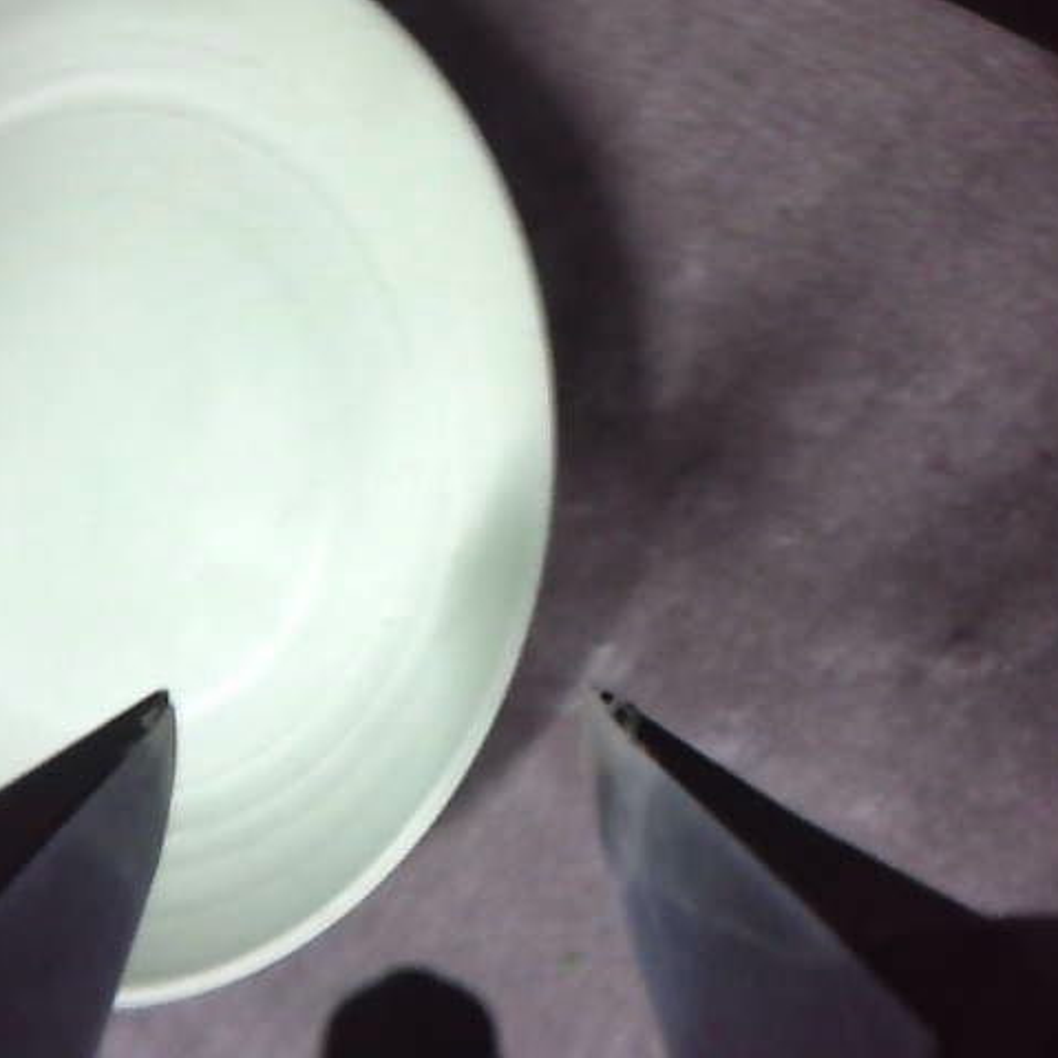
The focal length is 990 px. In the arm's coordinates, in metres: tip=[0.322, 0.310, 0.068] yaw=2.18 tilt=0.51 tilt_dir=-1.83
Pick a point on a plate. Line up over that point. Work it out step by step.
Plate: pixel (96, 440)
Going straight down, the gripper lands at: (456, 686)
Error right in the image ≈ -0.082 m
Error up in the image ≈ 0.043 m
Image right, in the arm's axes = (cos(yaw), sin(yaw)) = (cos(2.18), sin(2.18)) = (-0.572, 0.820)
Image up, in the arm's axes = (-sin(yaw), cos(yaw)) = (-0.820, -0.572)
Move = error right × image right + error up × image up = -0.082 × (-0.572, 0.820) + 0.043 × (-0.820, -0.572) = (0.012, -0.092) m
Goal = tip + move = (0.322, 0.310) + (0.012, -0.092) = (0.334, 0.218) m
Length of the move = √(0.012² + (-0.092)²) = 0.093 m
Lined up to begin with (within 0.02 m)? 0.093 ≥ 0.02, so no
